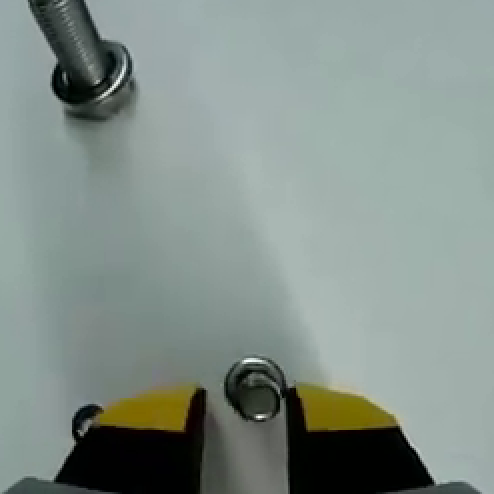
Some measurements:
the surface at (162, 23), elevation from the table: 0.0 in
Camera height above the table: 6.0 in
